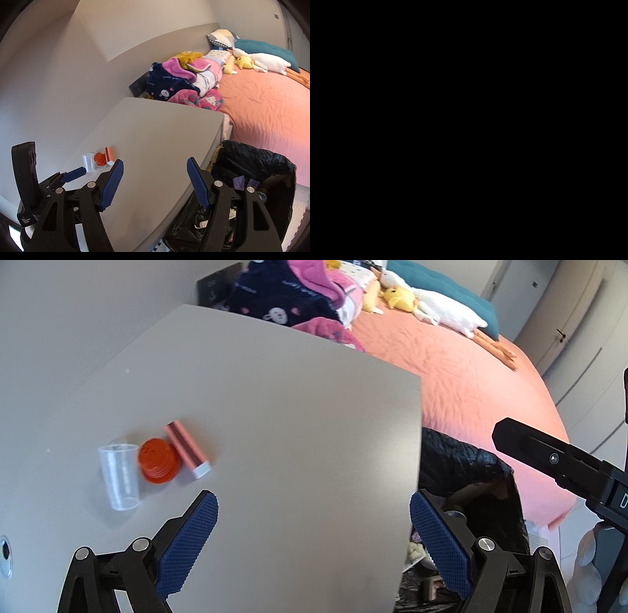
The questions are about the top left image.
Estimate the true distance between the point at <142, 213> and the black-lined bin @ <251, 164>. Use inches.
14.7
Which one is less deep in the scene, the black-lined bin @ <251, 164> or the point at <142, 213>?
point at <142, 213>
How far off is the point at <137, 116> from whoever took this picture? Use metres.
0.448
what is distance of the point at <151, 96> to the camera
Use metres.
0.644
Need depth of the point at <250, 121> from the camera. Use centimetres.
53.6
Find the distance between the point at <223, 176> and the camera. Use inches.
15.7
